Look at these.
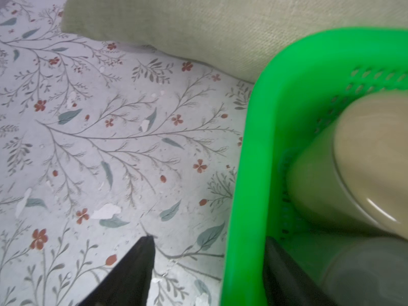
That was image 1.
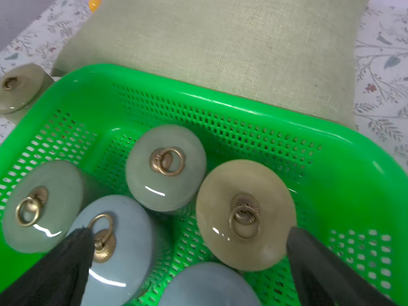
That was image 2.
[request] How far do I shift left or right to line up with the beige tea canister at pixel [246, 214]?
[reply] Right by 4.2 cm
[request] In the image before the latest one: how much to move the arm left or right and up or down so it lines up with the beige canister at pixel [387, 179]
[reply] Right by 8.6 cm, up by 3.9 cm
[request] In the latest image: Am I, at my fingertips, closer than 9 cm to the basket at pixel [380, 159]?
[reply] No
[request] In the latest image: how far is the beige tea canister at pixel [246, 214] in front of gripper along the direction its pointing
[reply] 5.0 cm
